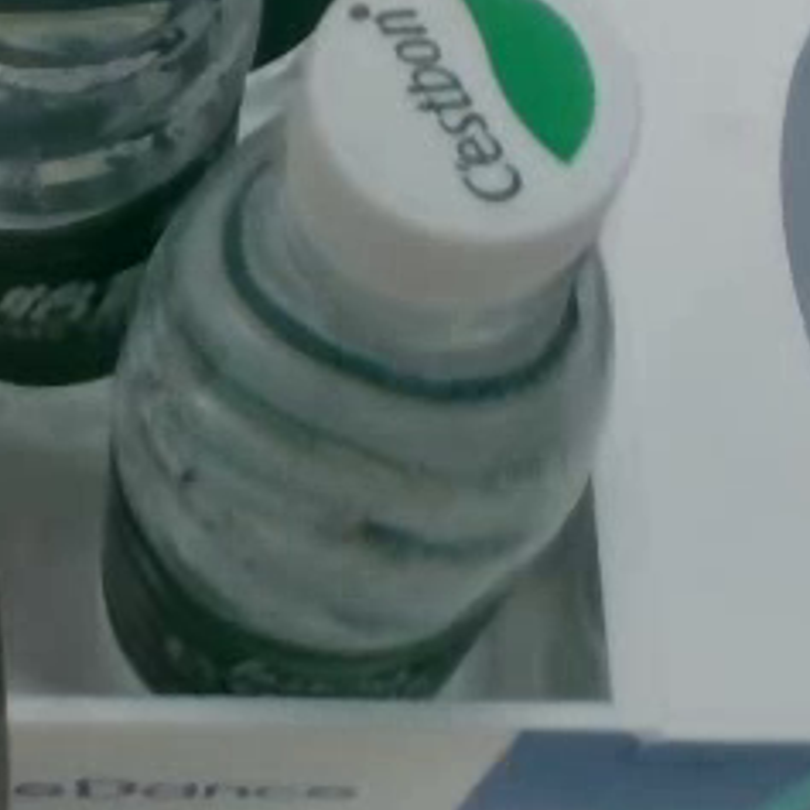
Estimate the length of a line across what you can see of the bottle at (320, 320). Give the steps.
Physical span ≈ 5.2 cm
Edge pixels: (146, 302), (608, 351)
Span in the image = √((608 - 146)² + (351 - 302)²) = 465 px
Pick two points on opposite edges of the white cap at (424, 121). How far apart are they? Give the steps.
Physical span ≈ 2.9 cm
Edge pixels: (305, 88), (625, 177)
Span in the image = √((625 - 305)² + (177 - 88)²) = 332 px
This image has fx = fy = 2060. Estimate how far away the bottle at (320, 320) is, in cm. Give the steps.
Depth = focal length × physical span / span in the image = 2060 × 5.2 / 465 = 23.0 cm
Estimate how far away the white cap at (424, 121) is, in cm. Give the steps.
Depth = focal length × physical span / span in the image = 2060 × 2.9 / 332 = 18.0 cm
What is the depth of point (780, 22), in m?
0.324
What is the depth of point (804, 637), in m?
0.285
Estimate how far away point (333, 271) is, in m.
0.201
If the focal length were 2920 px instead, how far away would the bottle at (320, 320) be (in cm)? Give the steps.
Depth = focal length × physical span / span in the image = 2920 × 5.2 / 465 = 32.7 cm
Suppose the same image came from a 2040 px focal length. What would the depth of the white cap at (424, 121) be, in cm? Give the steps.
Depth = focal length × physical span / span in the image = 2040 × 2.9 / 332 = 17.8 cm
